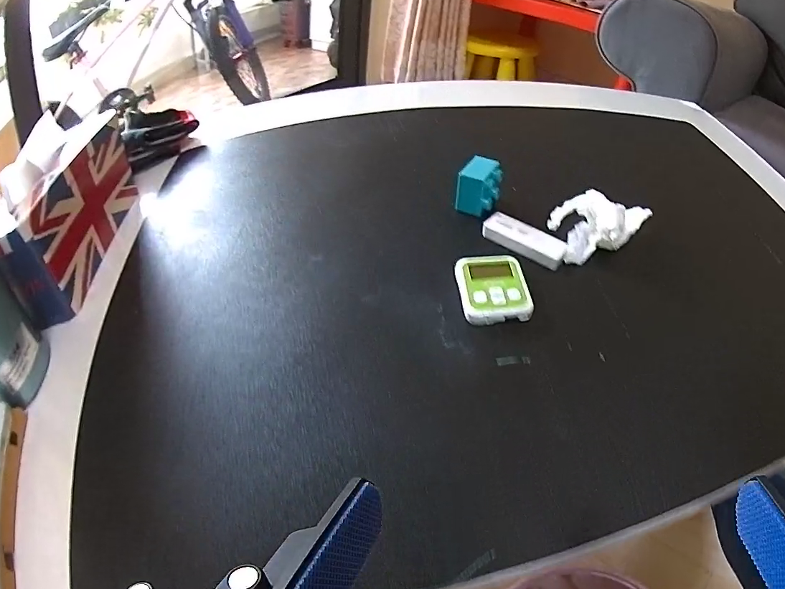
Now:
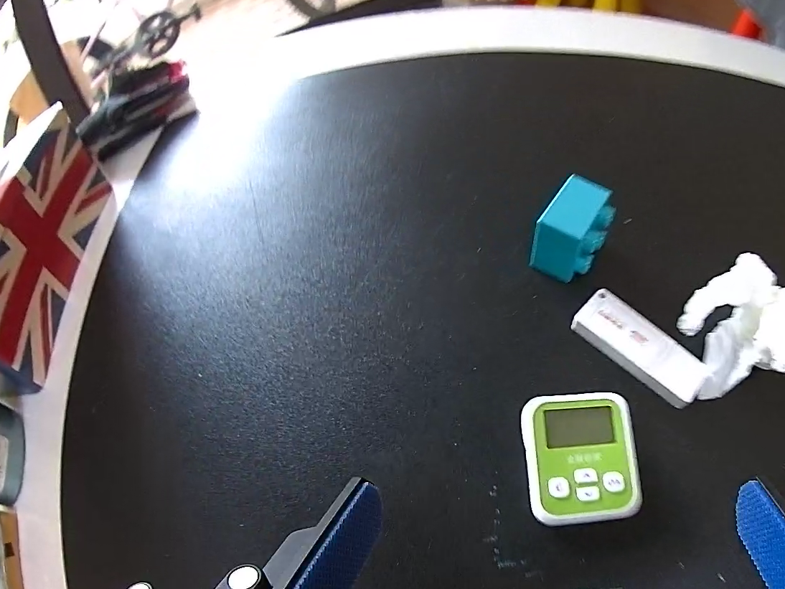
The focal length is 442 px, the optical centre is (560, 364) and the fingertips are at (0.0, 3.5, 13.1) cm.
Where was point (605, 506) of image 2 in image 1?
[510, 306]
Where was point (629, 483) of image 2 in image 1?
[524, 294]
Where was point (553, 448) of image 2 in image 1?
[475, 279]
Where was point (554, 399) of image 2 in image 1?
[473, 259]
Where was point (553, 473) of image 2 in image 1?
[476, 289]
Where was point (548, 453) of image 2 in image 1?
[472, 282]
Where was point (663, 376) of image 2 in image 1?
[540, 249]
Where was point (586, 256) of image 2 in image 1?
[488, 198]
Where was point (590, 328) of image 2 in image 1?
[492, 229]
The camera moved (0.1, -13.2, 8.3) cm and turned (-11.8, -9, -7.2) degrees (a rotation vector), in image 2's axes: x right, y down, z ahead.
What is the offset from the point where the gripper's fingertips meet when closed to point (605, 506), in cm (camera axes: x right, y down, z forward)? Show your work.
Match in image 1: (510, 306)
Lens distortion: small
With the camera's turn undone = (510, 306) rotated by (11.8, 9, 7.2) degrees = (593, 208)
Shift in y = 208 - 506 = -298 px
Pixels from centre = 208 - 364 = -156 px
Depth = (focal length · move down - pixels from centre · move ahead) / shift = (442 · (-13.2) - (-156) · 8.3) / (-298) = (-5834.4 - (-1294.8)) / (-298) = -4539.6 / (-298) = 15.2 cm
Right of the camera ≈ 1.6 cm
Down from the camera ≈ 5.1 cm
From the fingertips = (right, down, depth) - fingertips = (1.6, 5.1, 15.2) - (0.0, 3.5, 13.1) = (1.6, 1.6, 2.1) cm
Between the fingers? no
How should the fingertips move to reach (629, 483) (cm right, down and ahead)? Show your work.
Match in image 1: (524, 294)
Lens distortion: small
With the camera's turn undone = (524, 294) rotated by (11.8, 9, 7.2) degrees = (609, 196)
Shift in y = 196 - 483 = -287 px
Pixels from centre = 196 - 364 = -168 px
Depth = (focal length · move down - pixels from centre · move ahead) / shift = (442 · (-13.2) - (-168) · 8.3) / (-287) = (-5834.4 - (-1394.4)) / (-287) = -4440 / (-287) = 15.5 cm
Right of the camera ≈ 2.5 cm
Down from the camera ≈ 4.3 cm
From the fingertips = (right, down, depth) - fingertips = (2.5, 4.3, 15.5) - (0.0, 3.5, 13.1) = (2.5, 0.8, 2.4) cm
Between the fingers? no
